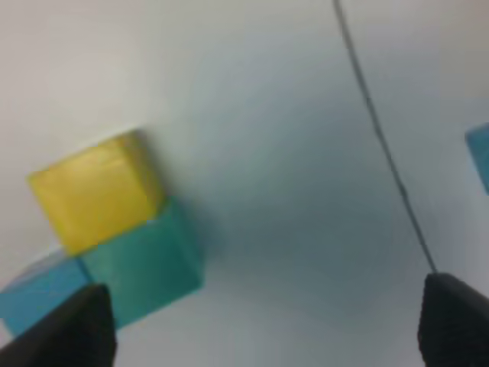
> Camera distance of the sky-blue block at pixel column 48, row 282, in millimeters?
196
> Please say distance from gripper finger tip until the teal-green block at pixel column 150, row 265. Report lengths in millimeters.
92
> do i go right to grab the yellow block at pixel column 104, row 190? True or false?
False.
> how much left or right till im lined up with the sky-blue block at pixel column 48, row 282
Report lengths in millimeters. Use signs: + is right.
-86
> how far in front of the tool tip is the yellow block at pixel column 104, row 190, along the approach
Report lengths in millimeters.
79
